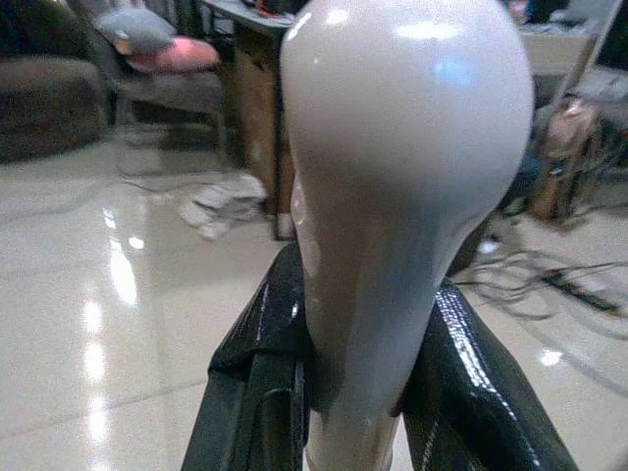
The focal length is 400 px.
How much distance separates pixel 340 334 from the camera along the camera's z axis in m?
0.06

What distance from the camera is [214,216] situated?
1359 millimetres

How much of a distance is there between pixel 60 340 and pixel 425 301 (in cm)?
110.4

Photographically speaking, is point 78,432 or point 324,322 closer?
point 324,322

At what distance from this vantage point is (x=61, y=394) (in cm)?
84.1

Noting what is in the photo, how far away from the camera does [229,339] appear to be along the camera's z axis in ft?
0.22

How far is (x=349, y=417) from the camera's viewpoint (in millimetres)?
71

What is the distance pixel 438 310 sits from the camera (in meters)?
0.07

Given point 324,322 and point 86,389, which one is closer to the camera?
point 324,322

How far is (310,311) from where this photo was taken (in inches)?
2.44

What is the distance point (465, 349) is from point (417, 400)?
13 mm

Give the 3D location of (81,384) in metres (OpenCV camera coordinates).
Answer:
(-0.513, 0.321, 0.861)

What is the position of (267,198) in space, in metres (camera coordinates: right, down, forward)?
(-0.179, -0.126, 1.383)

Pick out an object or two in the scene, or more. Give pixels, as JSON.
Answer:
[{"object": "broom handle", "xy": [392, 197]}]

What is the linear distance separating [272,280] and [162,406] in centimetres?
90.5

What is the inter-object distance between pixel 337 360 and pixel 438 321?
18 millimetres

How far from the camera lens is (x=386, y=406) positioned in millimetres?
71
